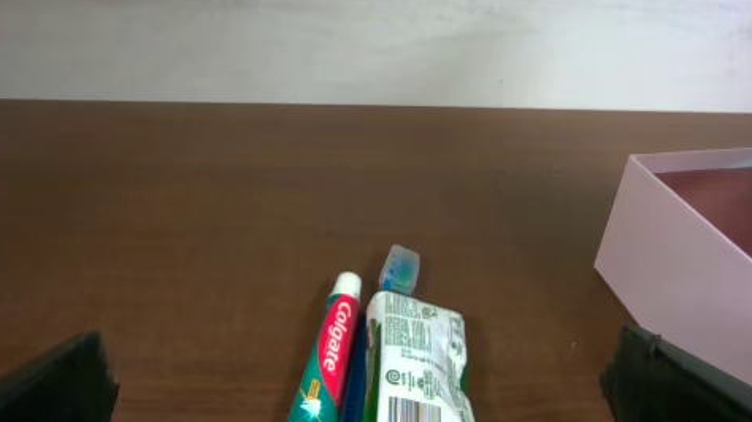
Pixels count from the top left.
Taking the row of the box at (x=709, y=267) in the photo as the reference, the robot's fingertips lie below it.
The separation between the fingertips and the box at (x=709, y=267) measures 9in.
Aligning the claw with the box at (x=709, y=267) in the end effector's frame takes 7in to the right and 3in down.
